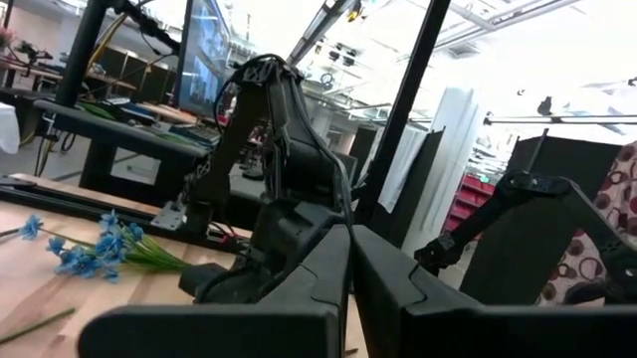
How far is the stem at pixel <36, 326> beyond where the jaws currently end, along the gripper axis?
17.4 cm
do i go right to grab the stem at pixel <36, 326>? Yes or no?
no
My hand camera: how far up or down to the stem at pixel <36, 326> from my aim?
21.0 cm down
